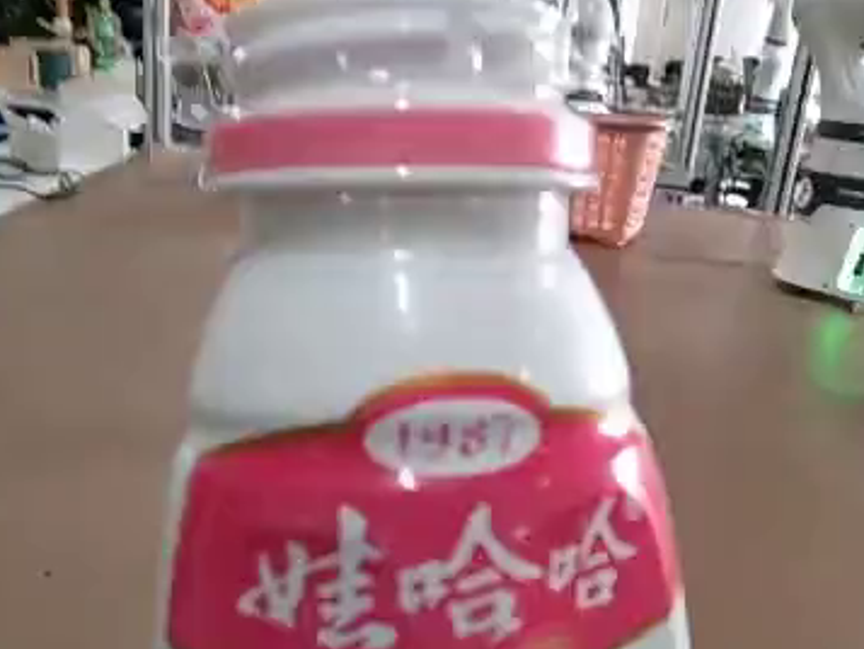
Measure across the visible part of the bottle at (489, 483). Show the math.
Actual size: about 4.5 cm
Edge pixels: (170, 483), (664, 483)
Size in pixels = 664 - 170 = 494 px
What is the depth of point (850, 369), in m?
0.878
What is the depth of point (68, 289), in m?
0.815
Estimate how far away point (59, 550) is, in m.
0.428
